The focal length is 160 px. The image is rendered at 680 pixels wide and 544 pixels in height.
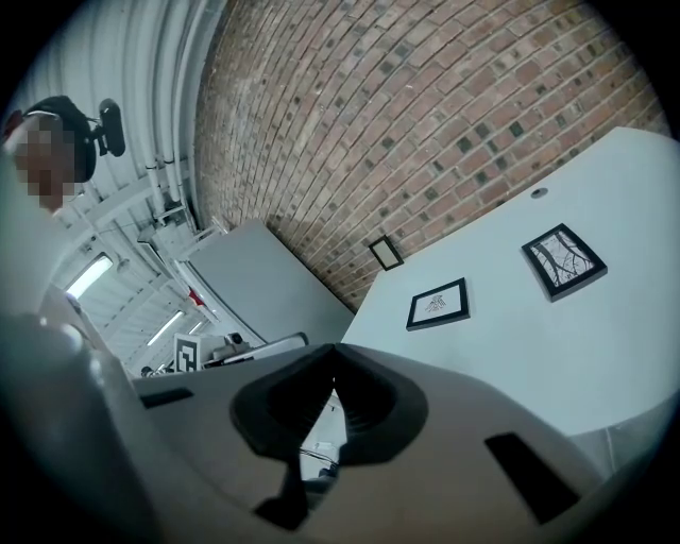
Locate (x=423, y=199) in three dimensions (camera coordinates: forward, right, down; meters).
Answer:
(0.530, 0.320, -0.258)

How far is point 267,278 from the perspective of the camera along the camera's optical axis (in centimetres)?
86.5

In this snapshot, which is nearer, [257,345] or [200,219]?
[257,345]

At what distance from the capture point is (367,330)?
516 millimetres

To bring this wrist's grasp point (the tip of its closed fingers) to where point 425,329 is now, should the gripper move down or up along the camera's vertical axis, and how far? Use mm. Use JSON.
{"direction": "down", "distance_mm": 90}

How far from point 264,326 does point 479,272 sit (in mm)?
888

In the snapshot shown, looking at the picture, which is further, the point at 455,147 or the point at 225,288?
the point at 225,288

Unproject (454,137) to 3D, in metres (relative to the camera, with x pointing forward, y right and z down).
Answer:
(0.354, 0.368, -0.413)

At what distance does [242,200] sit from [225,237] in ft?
1.372

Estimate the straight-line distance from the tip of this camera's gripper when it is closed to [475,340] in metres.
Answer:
0.284

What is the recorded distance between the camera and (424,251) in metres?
0.621

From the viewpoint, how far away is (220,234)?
1365mm

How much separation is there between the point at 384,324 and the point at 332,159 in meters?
0.668

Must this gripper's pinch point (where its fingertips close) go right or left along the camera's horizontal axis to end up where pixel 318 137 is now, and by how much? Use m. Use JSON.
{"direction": "left", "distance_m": 0.074}

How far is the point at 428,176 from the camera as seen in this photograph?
47.3cm

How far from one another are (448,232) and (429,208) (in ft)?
0.397

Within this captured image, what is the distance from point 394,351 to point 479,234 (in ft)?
1.419

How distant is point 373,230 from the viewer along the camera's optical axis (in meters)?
0.718

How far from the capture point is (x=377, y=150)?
0.500 m

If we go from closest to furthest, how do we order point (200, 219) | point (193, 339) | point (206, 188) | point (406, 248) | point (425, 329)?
point (193, 339) → point (425, 329) → point (406, 248) → point (206, 188) → point (200, 219)

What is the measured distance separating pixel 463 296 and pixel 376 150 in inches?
21.72

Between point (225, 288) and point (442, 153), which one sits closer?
point (442, 153)

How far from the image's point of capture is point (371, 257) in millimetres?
818

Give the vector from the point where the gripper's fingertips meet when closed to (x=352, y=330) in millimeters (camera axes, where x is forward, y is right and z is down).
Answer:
(484, 63, 188)

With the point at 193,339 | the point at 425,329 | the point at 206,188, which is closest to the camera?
the point at 193,339

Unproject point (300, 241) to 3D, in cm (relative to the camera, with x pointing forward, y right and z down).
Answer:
(101.7, -24.2, -17.3)

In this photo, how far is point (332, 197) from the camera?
71.3 centimetres
